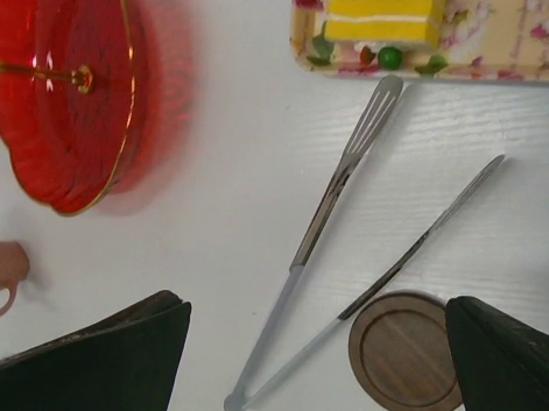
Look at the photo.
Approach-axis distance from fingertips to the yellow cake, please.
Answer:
about 0.186 metres
